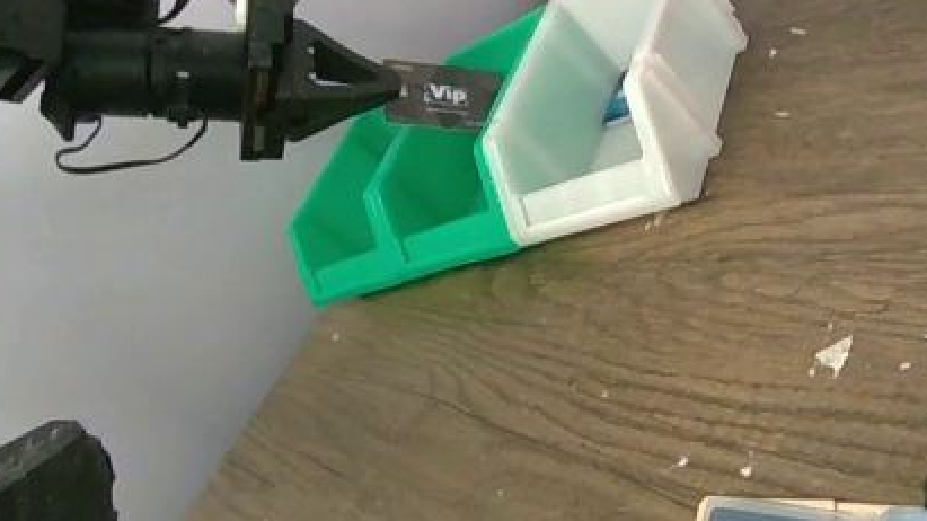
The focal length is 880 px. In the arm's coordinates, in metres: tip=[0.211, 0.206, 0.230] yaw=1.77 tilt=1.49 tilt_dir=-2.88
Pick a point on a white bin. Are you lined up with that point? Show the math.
White bin: pixel (652, 21)
Going straight down, the gripper lands: below the picture
Offset right in the picture ≈ -0.014 m
Offset up in the picture ≈ 0.394 m
Picture right, in the arm's axes = (cos(yaw), sin(yaw)) = (cos(1.77), sin(1.77)) = (-0.198, 0.980)
Picture up, in the arm's axes = (-sin(yaw), cos(yaw)) = (-0.980, -0.198)
Move = offset right × picture right + offset up × picture up = -0.014 × (-0.198, 0.980) + 0.394 × (-0.980, -0.198) = (-0.383, -0.092) m
Target = tip + move = (0.211, 0.206) + (-0.383, -0.092) = (-0.172, 0.114) m
Distance to move = √((-0.383)² + (-0.092)²) = 0.394 m
Lined up (within 0.02 m)? 0.394 ≥ 0.02, so no
